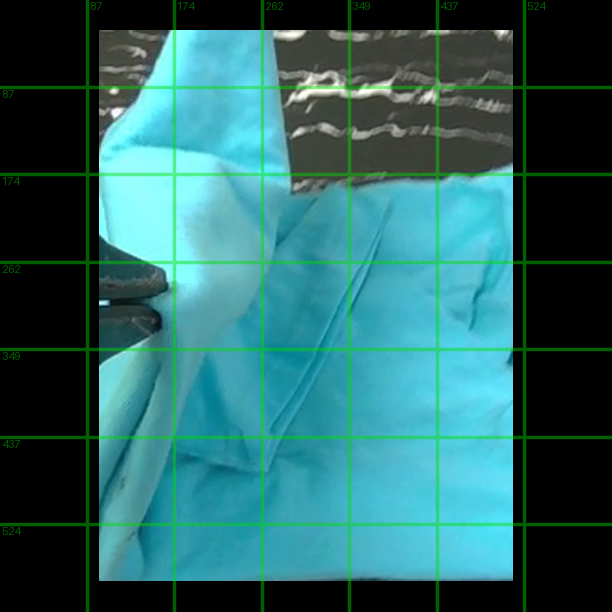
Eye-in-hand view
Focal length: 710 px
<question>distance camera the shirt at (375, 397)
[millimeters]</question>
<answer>325 mm</answer>
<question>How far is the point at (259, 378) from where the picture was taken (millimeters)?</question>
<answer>324 mm</answer>
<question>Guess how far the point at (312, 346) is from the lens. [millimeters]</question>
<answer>334 mm</answer>
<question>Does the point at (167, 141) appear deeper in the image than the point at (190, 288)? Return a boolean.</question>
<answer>true</answer>
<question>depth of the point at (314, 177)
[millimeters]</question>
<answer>409 mm</answer>
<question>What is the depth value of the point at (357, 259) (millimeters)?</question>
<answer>360 mm</answer>
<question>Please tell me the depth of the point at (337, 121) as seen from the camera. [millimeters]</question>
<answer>434 mm</answer>
